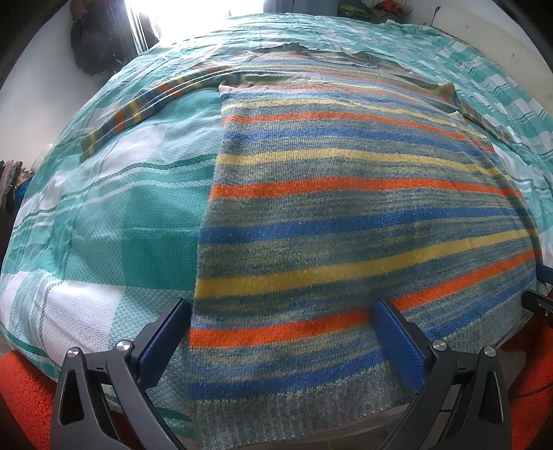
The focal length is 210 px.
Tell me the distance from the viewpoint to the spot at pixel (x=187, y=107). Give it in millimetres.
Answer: 192
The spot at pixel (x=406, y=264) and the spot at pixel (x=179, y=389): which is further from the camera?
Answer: spot at pixel (x=406, y=264)
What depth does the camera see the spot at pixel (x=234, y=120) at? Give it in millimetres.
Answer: 156
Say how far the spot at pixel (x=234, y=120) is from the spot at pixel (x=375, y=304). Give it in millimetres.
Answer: 167
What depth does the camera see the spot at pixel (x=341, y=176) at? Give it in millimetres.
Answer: 125
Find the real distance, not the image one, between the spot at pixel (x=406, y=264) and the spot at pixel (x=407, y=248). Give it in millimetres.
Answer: 10
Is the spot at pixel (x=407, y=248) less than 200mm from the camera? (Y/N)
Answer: Y.
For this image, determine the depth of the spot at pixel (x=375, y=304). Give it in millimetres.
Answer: 92
